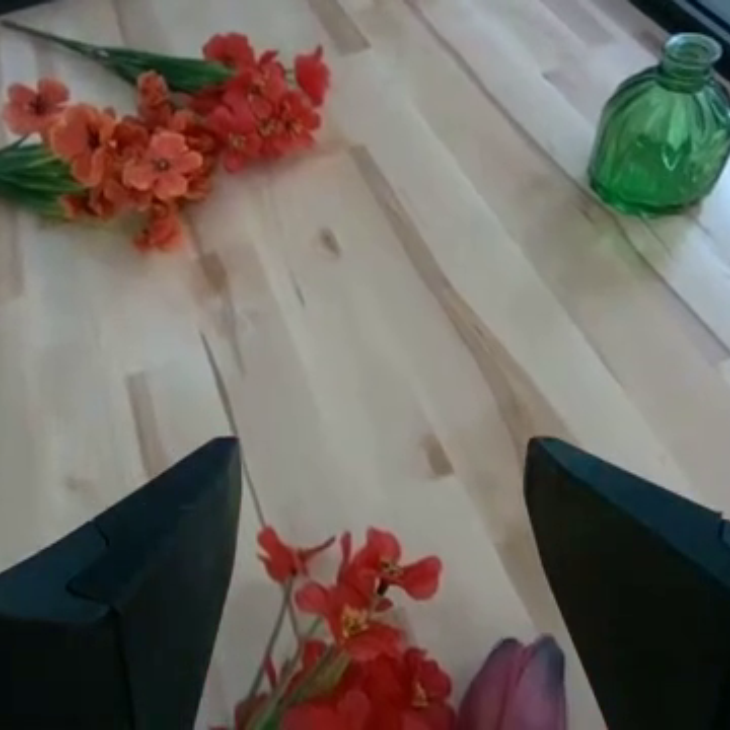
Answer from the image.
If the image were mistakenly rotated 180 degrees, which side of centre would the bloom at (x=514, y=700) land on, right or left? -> left
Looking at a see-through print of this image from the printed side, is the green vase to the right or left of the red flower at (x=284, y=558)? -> right
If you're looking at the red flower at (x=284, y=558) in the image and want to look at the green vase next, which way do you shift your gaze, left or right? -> right
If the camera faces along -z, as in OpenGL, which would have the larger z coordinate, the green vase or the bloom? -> the bloom
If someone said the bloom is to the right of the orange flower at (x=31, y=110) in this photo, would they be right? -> yes
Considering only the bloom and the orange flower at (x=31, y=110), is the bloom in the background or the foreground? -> the foreground
